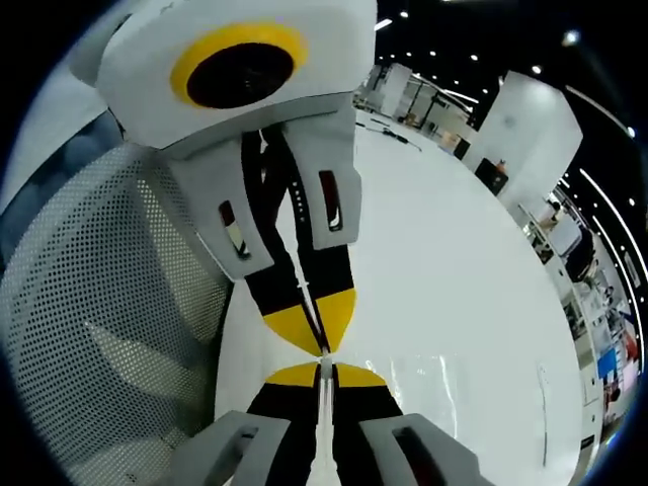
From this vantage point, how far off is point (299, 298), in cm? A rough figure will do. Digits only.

12

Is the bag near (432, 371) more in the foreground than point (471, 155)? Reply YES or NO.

YES

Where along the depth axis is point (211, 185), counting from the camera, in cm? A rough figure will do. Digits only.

8

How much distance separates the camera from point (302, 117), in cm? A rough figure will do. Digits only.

7

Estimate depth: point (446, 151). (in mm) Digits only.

1252

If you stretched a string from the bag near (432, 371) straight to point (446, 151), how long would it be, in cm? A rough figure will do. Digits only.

159

